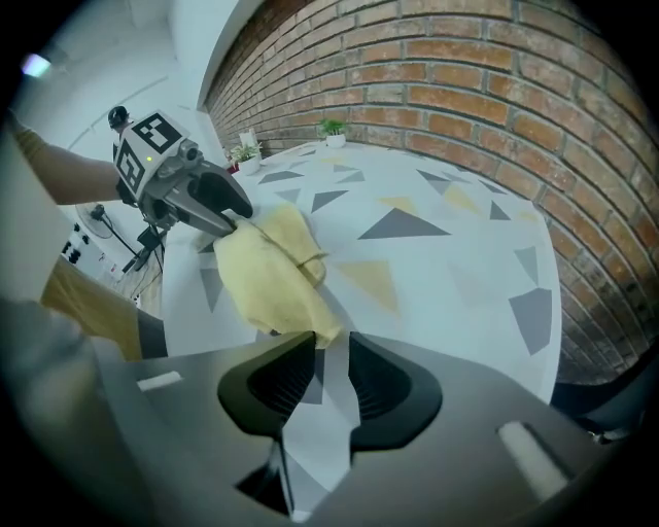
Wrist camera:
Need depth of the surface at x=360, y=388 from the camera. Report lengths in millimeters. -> ~86 millimeters
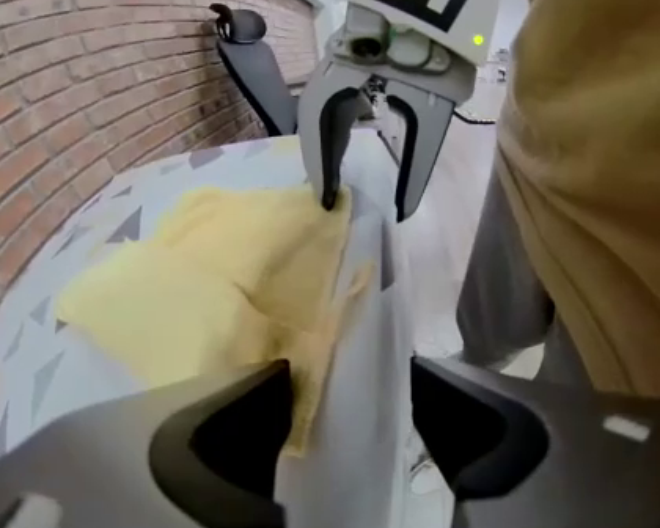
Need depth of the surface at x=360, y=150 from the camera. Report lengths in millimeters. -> ~278 millimeters
